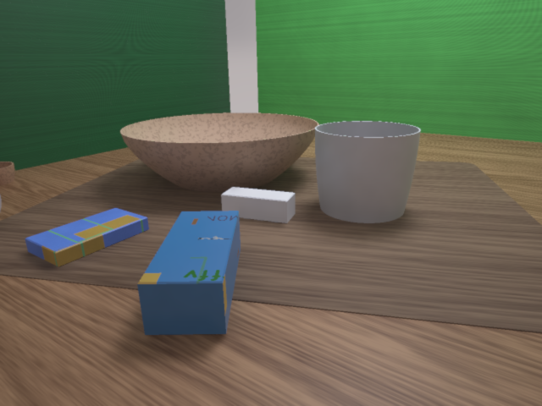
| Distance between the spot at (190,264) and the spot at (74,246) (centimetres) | 12cm |
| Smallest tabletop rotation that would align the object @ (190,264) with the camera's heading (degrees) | 1 degree |
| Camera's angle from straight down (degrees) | 70 degrees |
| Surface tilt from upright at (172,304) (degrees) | 0 degrees |
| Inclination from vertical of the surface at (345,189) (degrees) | 6 degrees |
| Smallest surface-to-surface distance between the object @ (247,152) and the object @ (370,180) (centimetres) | 3cm |
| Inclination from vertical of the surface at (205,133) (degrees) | 36 degrees |
